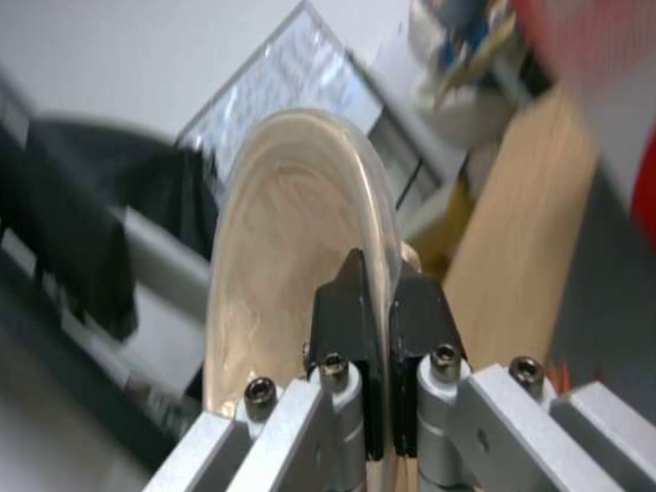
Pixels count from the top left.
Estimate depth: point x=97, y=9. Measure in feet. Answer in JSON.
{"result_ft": 7.7}
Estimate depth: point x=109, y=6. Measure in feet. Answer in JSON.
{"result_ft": 7.8}
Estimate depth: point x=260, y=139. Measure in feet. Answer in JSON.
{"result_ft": 0.5}
